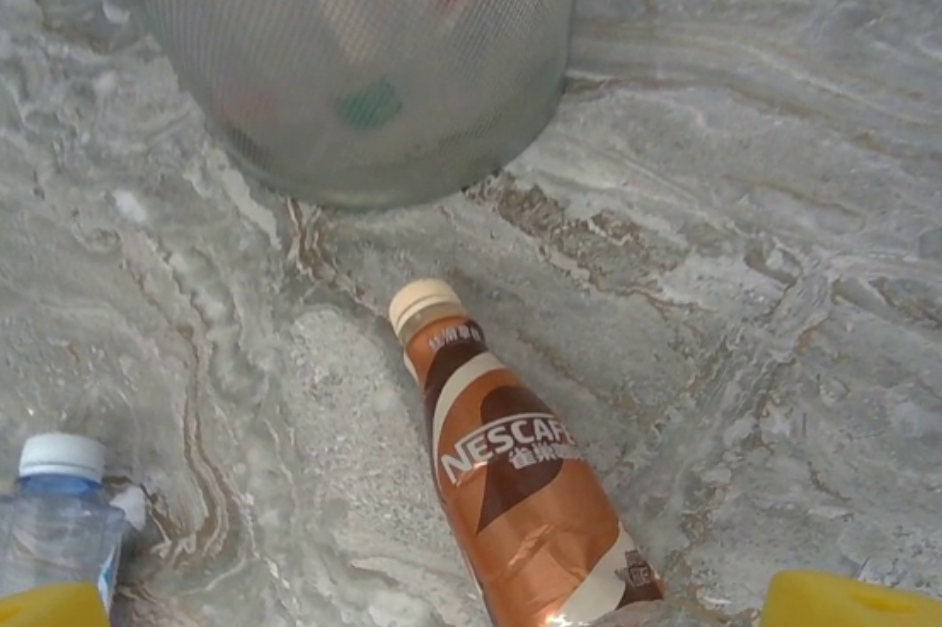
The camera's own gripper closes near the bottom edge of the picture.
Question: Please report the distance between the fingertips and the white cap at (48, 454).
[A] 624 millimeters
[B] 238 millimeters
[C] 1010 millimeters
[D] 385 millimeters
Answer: B

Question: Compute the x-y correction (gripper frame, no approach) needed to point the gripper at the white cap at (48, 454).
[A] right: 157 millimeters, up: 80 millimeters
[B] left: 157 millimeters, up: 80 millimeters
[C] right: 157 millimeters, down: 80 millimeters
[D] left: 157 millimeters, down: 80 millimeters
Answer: D

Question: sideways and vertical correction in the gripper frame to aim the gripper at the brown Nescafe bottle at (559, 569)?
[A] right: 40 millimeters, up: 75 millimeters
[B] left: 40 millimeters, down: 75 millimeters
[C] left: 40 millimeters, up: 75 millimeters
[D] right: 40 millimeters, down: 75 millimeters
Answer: D

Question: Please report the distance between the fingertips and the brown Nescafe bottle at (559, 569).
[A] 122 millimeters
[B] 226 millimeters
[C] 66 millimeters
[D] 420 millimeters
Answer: A

